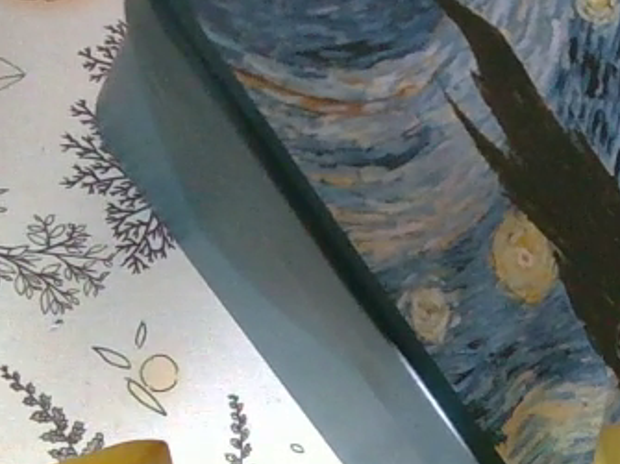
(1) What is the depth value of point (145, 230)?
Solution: The camera is 5.8 inches from point (145, 230).
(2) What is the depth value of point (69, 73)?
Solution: The camera is 5.7 inches from point (69, 73).
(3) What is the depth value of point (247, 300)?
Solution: The camera is 5.1 inches from point (247, 300).
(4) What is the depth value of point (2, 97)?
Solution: The camera is 5.5 inches from point (2, 97).
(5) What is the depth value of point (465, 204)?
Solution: The camera is 3.5 inches from point (465, 204).
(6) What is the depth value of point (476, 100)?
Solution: The camera is 3.5 inches from point (476, 100).
